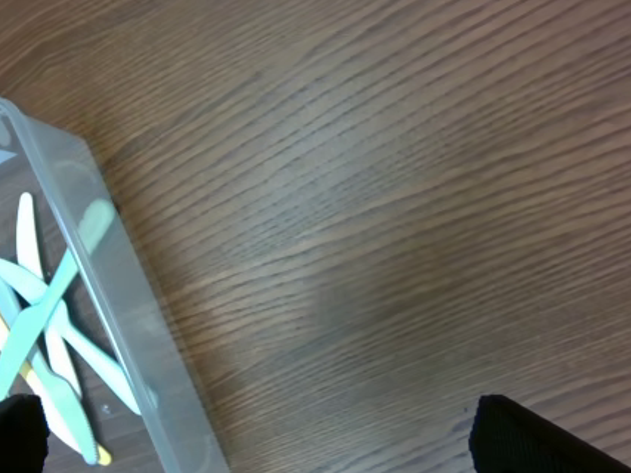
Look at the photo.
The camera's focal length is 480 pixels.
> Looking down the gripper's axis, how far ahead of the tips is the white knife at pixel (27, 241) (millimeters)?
Approximately 276 mm
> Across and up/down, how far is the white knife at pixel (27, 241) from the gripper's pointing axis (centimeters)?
18.1 cm to the left / 8.4 cm down
